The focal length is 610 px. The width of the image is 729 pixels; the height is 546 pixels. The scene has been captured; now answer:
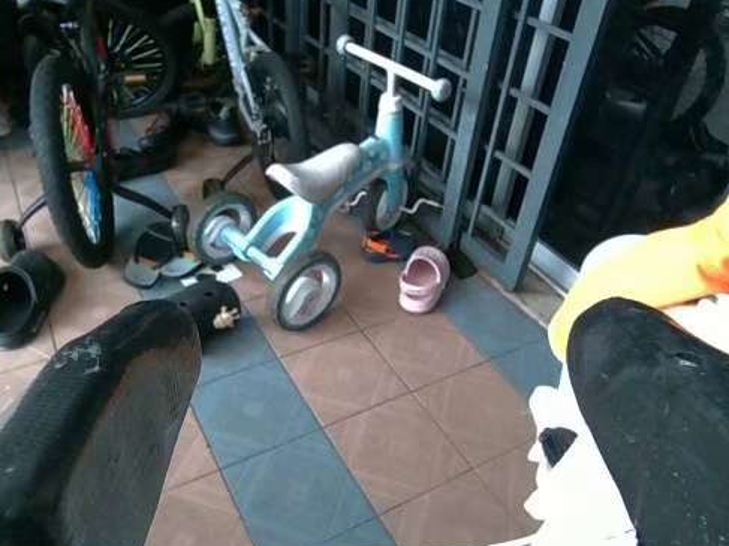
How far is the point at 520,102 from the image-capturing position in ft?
3.925

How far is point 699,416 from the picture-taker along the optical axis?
0.069m

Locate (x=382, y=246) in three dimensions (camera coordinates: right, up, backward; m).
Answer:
(0.042, 0.059, -1.373)

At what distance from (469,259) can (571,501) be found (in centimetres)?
115.6

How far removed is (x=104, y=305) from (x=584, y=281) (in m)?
1.091

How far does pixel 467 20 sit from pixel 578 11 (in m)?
0.244

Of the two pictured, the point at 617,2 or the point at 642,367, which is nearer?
the point at 642,367

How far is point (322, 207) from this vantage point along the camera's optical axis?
1.232 metres

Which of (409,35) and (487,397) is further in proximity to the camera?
(409,35)

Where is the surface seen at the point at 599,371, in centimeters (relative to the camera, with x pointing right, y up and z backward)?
(3.6, -1.5, -9.3)

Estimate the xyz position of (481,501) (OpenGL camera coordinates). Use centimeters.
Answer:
(18.8, -36.7, -96.9)

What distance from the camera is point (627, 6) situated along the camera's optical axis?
3.561 feet

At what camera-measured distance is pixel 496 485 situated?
991 mm

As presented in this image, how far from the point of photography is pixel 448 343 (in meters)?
1.231

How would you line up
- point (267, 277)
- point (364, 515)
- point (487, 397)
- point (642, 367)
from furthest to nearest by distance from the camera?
point (267, 277), point (487, 397), point (364, 515), point (642, 367)

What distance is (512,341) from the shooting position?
4.091 ft

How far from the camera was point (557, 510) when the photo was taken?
0.250 metres

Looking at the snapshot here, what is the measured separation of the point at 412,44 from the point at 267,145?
0.407 metres

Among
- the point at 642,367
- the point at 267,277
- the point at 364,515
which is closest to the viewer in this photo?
the point at 642,367

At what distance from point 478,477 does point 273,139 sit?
0.903 meters

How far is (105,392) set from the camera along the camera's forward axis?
6.7 cm

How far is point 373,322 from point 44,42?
857 millimetres

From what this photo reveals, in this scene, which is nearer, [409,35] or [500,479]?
[500,479]
